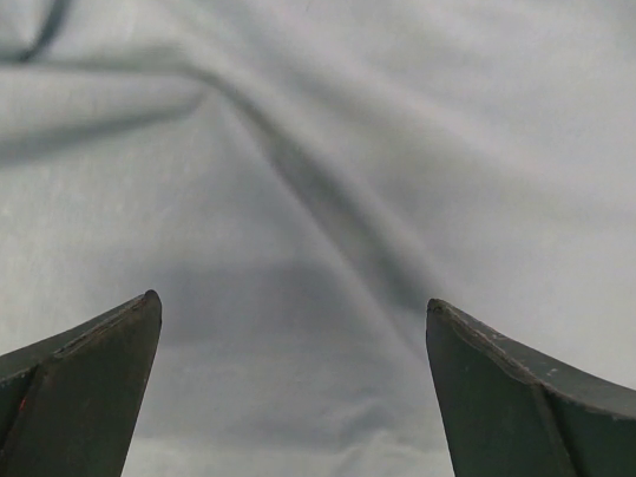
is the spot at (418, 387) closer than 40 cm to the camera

Yes.

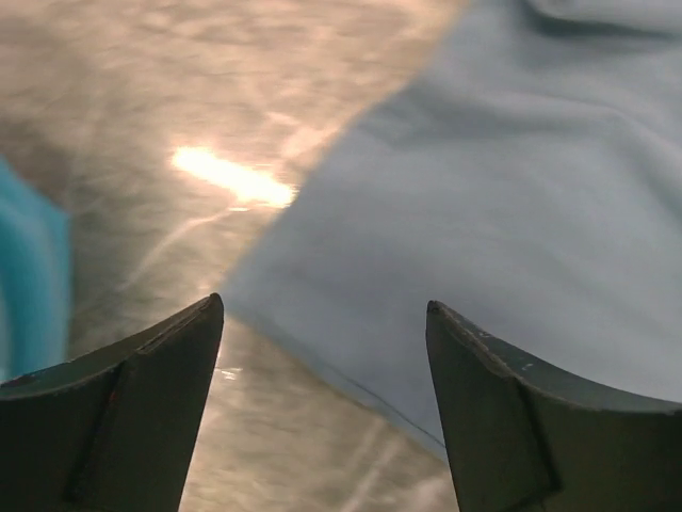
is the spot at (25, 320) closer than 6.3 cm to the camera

No.

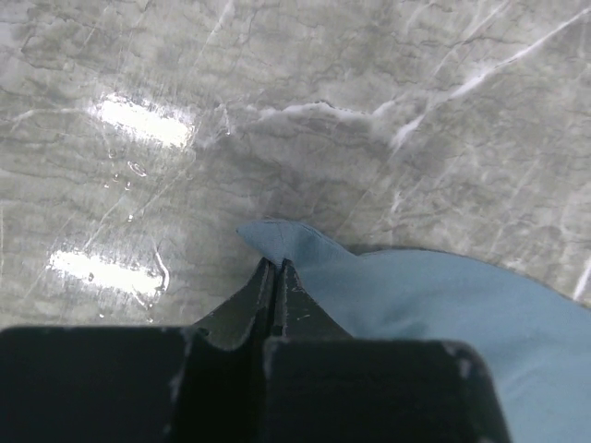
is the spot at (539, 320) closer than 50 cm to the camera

Yes.

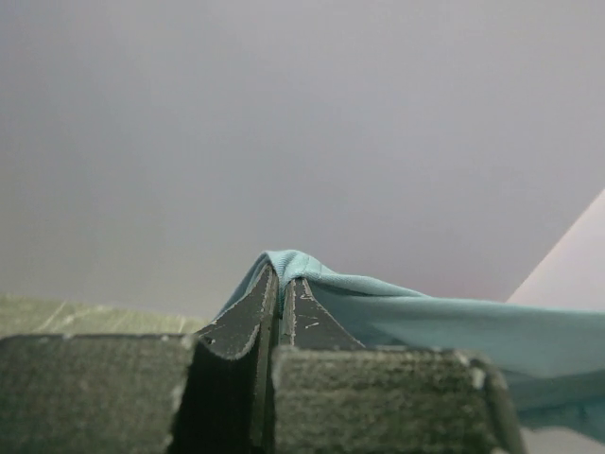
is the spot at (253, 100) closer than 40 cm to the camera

No.

